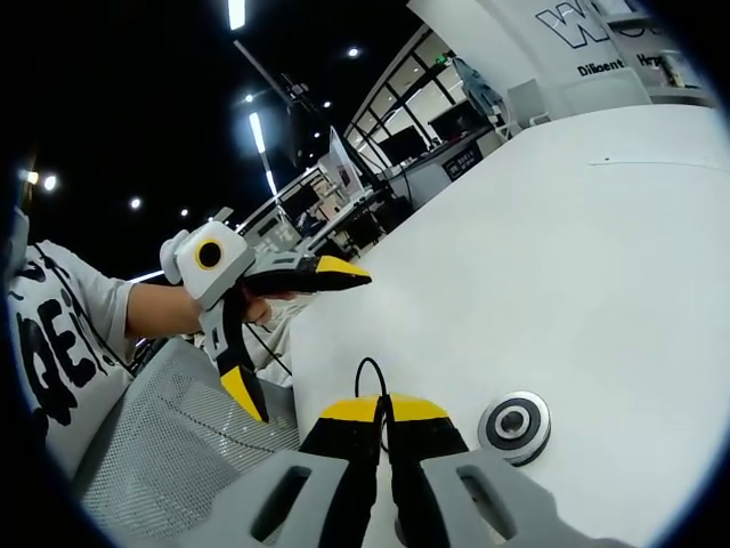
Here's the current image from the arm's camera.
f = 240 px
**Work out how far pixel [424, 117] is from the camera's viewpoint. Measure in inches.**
123.3 inches, roughly.

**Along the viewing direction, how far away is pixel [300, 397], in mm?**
Estimated at 279 millimetres.

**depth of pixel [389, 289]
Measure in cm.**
Roughly 37.7 centimetres from the viewpoint.

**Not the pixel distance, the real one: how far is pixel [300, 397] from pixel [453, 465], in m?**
About 0.280 metres apart.

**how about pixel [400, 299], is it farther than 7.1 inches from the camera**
yes

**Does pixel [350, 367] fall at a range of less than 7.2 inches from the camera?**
no

